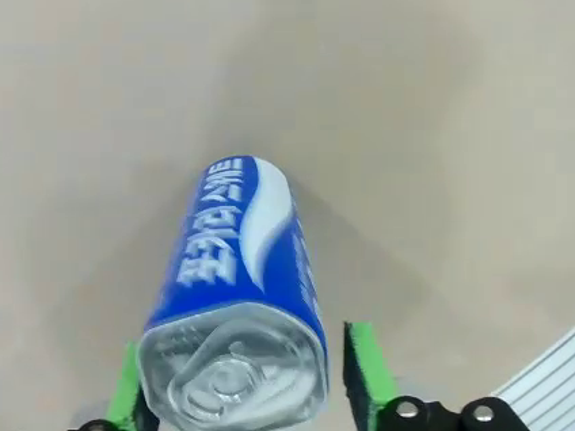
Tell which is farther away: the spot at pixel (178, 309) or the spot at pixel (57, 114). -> The spot at pixel (57, 114).
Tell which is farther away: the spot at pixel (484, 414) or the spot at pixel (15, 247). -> The spot at pixel (15, 247).
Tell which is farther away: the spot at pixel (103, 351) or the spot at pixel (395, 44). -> The spot at pixel (103, 351).
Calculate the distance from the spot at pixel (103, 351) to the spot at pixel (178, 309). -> 0.194 meters.
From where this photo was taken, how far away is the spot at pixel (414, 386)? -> 0.298 meters.
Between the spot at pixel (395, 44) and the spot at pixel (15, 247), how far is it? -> 0.228 meters.
